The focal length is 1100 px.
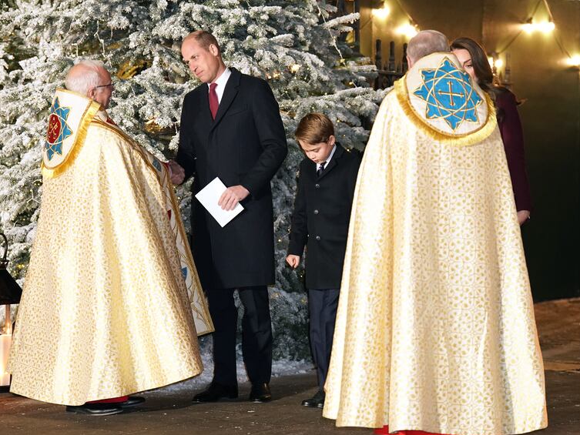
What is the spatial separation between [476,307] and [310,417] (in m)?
1.21

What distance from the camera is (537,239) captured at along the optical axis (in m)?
10.9

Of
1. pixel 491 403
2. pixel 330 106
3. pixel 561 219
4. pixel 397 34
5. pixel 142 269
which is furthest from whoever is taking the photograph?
pixel 561 219

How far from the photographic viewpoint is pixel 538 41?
10851mm

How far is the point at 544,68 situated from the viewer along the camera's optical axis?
35.9 ft

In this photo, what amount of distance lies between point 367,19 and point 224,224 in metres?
3.90

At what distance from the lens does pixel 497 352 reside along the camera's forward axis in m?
4.47

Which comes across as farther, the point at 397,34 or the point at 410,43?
the point at 397,34

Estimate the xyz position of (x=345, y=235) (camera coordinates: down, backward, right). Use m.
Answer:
(0.09, -5.56, 0.28)

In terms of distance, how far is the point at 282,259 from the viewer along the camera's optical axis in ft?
23.8

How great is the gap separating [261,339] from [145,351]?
0.83 meters

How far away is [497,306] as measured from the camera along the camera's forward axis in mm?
4513

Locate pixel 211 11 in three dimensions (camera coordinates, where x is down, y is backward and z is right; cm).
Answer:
(-129, -688, -49)

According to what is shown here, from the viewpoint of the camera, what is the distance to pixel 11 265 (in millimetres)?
7235

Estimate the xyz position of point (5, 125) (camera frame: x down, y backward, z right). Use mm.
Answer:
(-625, -7458, -1921)

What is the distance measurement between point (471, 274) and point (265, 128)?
1.75m

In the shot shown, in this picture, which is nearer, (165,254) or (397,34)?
(165,254)

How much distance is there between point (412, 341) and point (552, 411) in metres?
1.37

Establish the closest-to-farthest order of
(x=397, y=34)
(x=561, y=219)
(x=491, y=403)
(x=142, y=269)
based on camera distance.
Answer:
(x=491, y=403)
(x=142, y=269)
(x=397, y=34)
(x=561, y=219)

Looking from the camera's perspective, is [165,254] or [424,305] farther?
[165,254]

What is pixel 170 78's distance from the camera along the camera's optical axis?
7.29 meters

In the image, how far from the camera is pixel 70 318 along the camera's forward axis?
17.2ft

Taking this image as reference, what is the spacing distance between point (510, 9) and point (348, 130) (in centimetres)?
413
